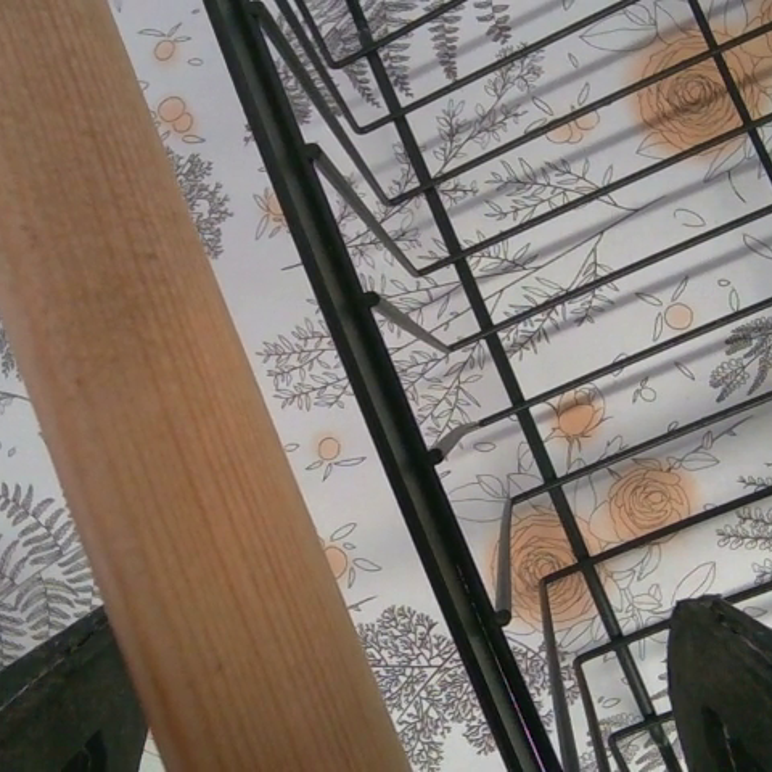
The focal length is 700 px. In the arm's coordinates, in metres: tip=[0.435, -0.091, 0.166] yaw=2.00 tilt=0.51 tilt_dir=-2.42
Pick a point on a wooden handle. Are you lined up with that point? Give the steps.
Wooden handle: pixel (258, 690)
Where the gripper would land: (408, 636)
Error right in the picture ≈ -0.009 m
Error up in the picture ≈ 0.004 m
Picture right, in the arm's axes = (cos(yaw), sin(yaw)) = (cos(2.00), sin(2.00)) = (-0.416, 0.909)
Picture up, in the arm's axes = (-sin(yaw), cos(yaw)) = (-0.909, -0.416)
Move = error right · picture right + error up · picture up = -0.009 · (-0.416, 0.909) + 0.004 · (-0.909, -0.416) = (0.000, -0.010) m
New position = tip + move = (0.435, -0.091) + (0.000, -0.010) = (0.435, -0.101) m
Length of the move = √(0.000² + (-0.010)²) = 0.010 m
Lined up (within 0.02 m)? 0.010 < 0.02, so yes
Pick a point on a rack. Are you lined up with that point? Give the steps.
Rack: pixel (356, 81)
Where the gripper would land: (408, 636)
Error right in the picture ≈ -0.043 m
Error up in the picture ≈ 0.156 m
Picture right, in the arm's axes = (cos(yaw), sin(yaw)) = (cos(2.00), sin(2.00)) = (-0.416, 0.909)
Picture up, in the arm's axes = (-sin(yaw), cos(yaw)) = (-0.909, -0.416)
Move = error right · picture right + error up · picture up = -0.043 · (-0.416, 0.909) + 0.156 · (-0.909, -0.416) = (-0.124, -0.104) m
New position = tip + move = (0.435, -0.091) + (-0.124, -0.104) = (0.311, -0.195) m
Length of the move = √((-0.124)² + (-0.104)²) = 0.162 m
Lined up (within 0.02 m)? 0.162 ≥ 0.02, so no
